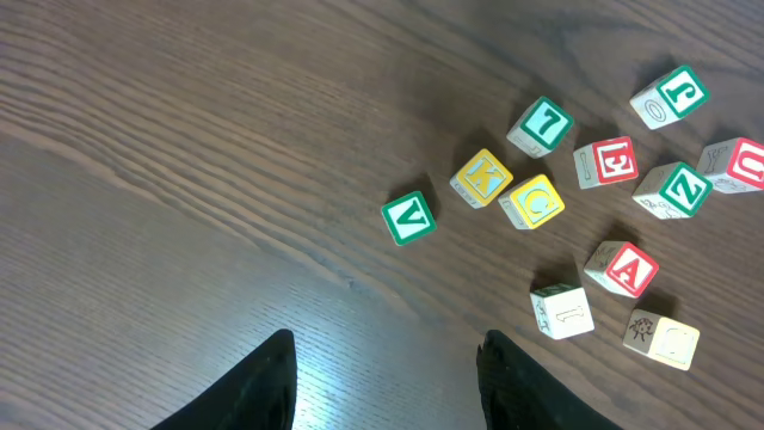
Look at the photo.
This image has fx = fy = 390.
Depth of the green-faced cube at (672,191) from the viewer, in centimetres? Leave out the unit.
27.1

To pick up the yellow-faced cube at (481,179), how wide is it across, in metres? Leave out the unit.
0.034

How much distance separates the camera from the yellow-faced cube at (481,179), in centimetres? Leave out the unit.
27.1

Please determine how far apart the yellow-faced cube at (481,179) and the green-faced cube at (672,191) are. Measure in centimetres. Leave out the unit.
13.6

